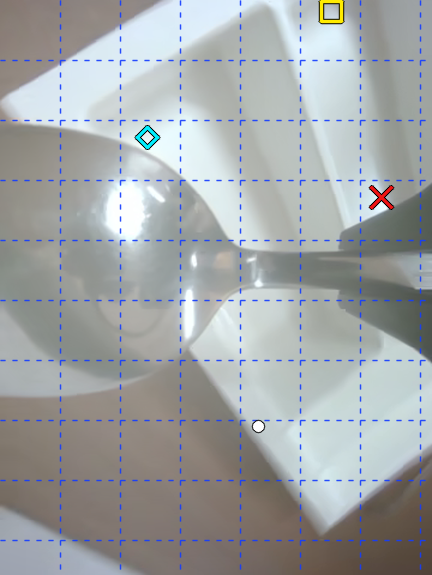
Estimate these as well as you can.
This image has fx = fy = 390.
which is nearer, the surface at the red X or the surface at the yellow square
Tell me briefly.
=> It looks like the surface at the yellow square is nearer.
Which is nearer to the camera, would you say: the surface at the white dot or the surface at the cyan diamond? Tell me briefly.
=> The surface at the cyan diamond is closest.
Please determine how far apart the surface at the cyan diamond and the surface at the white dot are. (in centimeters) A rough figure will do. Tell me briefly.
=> Estimated: 20cm.
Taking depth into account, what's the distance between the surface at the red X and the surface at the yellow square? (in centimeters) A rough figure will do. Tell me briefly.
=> My estimate is 13cm.
